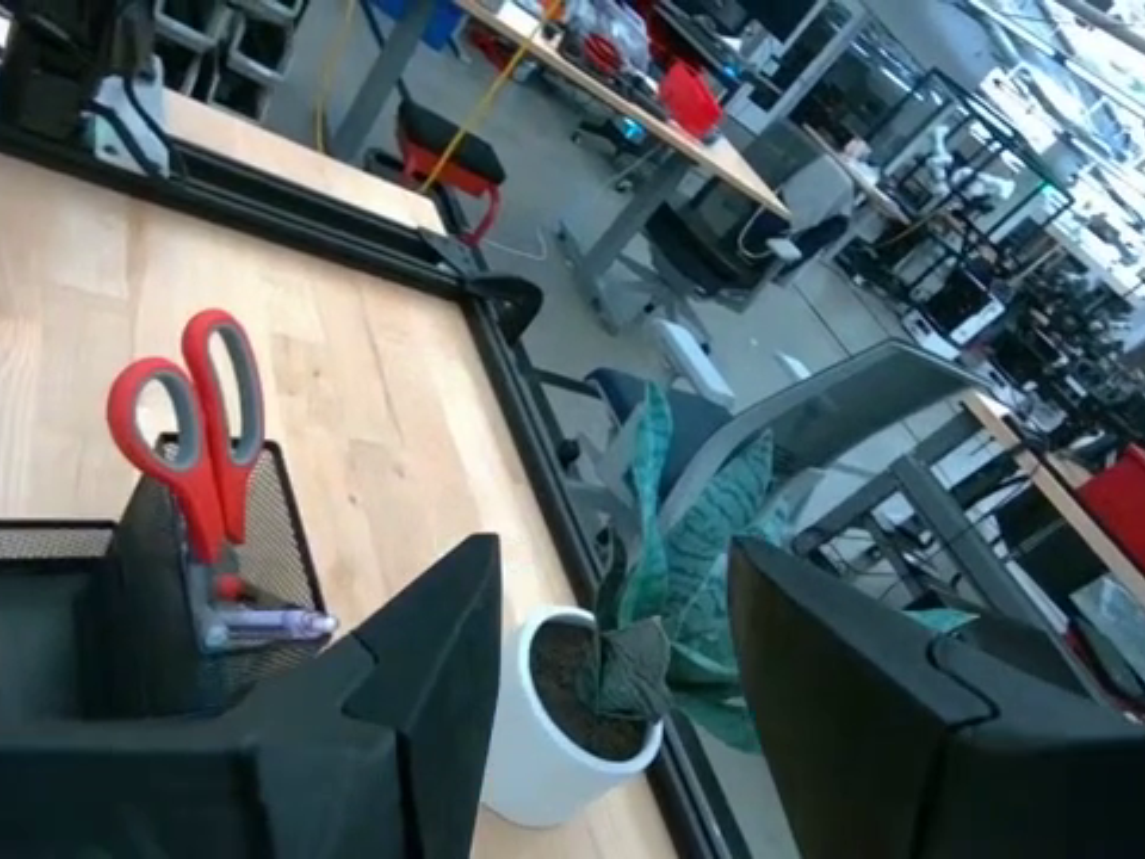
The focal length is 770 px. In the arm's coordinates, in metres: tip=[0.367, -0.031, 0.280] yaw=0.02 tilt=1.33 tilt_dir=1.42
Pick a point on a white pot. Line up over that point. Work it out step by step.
White pot: at (545, 776)
Spot straight below the gripper: below the image
Gap right in the image ≈ 0.156 m
Gap up in the image ≈ 0.126 m
Image right, in the arm's axes = (cos(yaw), sin(yaw)) = (cos(0.02), sin(0.02)) = (1.000, 0.020)
Image up, in the arm's axes = (-sin(yaw), cos(yaw)) = (-0.020, 1.000)
Move = gap right × image right + gap up × image up = 0.156 × (1.000, 0.020) + 0.126 × (-0.020, 1.000) = (0.153, 0.129) m
Target = tip + move = (0.367, -0.031) + (0.153, 0.129) = (0.520, 0.098) m
Length of the move = √(0.153² + 0.129²) = 0.200 m
Lined up to begin with (within 0.02 m)? 0.200 ≥ 0.02, so no
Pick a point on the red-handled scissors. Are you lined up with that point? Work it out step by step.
Red-handled scissors: at (206, 476)
Spot straight below the gripper: below the image
Gap right in the image ≈ -0.053 m
Gap up in the image ≈ 0.158 m
Image right, in the arm's axes = (cos(yaw), sin(yaw)) = (cos(0.02), sin(0.02)) = (1.000, 0.020)
Image up, in the arm's axes = (-sin(yaw), cos(yaw)) = (-0.020, 1.000)
Move = gap right × image right + gap up × image up = -0.053 × (1.000, 0.020) + 0.158 × (-0.020, 1.000) = (-0.056, 0.157) m
Target = tip + move = (0.367, -0.031) + (-0.056, 0.157) = (0.311, 0.126) m
Length of the move = √((-0.056)² + 0.157²) = 0.167 m
Lined up (within 0.02 m)? 0.167 ≥ 0.02, so no
